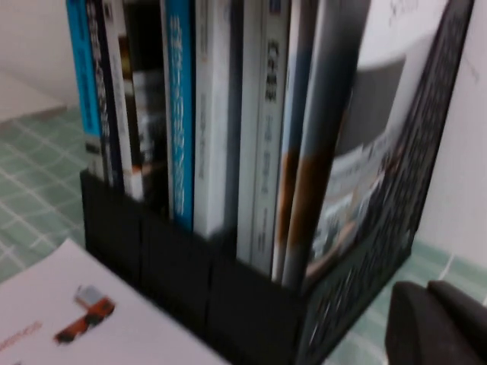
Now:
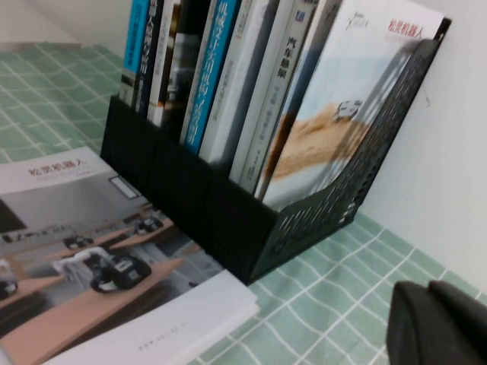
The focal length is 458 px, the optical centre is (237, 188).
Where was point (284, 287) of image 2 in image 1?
out of view
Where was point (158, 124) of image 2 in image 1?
[139, 196]
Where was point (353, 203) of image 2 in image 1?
[406, 233]
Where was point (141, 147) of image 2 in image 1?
[125, 229]
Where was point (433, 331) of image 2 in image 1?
on the gripper
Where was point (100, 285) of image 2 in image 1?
out of view
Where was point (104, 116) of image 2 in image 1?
hidden
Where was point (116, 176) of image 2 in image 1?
[104, 267]
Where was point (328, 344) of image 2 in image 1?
out of view
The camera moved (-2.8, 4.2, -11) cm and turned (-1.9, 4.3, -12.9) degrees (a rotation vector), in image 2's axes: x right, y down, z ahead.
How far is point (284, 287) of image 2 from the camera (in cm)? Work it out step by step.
Same point in image 1: out of view, so can't triangulate
Depth by eye ≈ 46.8 cm
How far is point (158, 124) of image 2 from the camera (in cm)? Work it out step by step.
Same point in image 1: (139, 196)
Lens distortion: small
With the camera's turn undone = (139, 196) rotated by (1.9, -4.3, 12.9) degrees = (105, 155)
Parallax in x = 105 - 158 = -53 px
Pixels from centre = 105 - 237 = -132 px
Depth = (focal length × move right - pixels from centre × move ahead) / parallax = (458 × (-2.8) - (-132) × (-11)) / (-53) = (-1282.4 - 1452) / (-53) = -2734.4 / (-53) = 51.6 cm
